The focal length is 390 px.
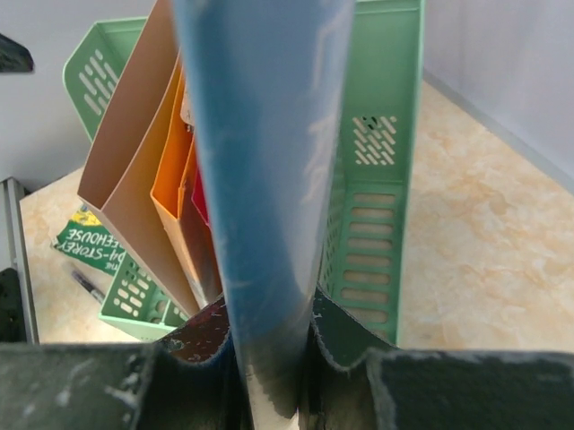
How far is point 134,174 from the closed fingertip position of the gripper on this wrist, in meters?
0.124

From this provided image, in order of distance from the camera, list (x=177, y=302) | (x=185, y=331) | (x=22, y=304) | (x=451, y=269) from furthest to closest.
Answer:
1. (x=22, y=304)
2. (x=451, y=269)
3. (x=177, y=302)
4. (x=185, y=331)

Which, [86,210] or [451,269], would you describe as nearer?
[451,269]

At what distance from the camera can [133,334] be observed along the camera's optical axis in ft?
1.523

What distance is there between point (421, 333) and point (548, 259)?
17.8 cm

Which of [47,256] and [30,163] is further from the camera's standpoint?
[30,163]

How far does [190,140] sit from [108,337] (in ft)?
1.294

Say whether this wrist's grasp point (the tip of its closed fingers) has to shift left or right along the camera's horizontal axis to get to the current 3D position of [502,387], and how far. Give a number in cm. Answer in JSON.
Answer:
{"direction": "right", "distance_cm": 2.1}

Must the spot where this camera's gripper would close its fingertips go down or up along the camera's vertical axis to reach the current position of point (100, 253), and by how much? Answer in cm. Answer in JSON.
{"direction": "down", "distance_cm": 3.2}

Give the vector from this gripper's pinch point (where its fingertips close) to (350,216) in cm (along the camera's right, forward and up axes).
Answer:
(9.0, 38.0, 2.0)

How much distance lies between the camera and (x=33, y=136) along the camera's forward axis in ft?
2.244

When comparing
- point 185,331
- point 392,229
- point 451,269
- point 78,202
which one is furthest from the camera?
point 78,202

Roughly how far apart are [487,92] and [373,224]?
0.278 meters

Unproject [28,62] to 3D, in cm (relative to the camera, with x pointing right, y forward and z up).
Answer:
(-10.7, 15.9, 6.3)

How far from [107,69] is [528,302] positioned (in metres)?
0.531

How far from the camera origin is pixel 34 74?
0.612 metres

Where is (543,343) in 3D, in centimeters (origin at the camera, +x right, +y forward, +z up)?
(27.4, 40.8, -13.7)

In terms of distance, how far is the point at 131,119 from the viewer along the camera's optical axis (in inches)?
10.32

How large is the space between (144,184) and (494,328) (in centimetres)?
39.6

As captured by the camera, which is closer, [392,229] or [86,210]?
[392,229]

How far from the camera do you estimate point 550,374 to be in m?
0.032

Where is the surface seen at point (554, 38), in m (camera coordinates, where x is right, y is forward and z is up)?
(0.313, 0.448, 0.206)

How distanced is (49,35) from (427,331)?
0.675 metres

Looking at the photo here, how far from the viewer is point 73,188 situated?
0.672m

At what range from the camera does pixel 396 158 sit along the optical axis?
1.607 feet

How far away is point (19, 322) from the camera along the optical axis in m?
0.542

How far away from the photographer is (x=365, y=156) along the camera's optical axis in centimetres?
50.0
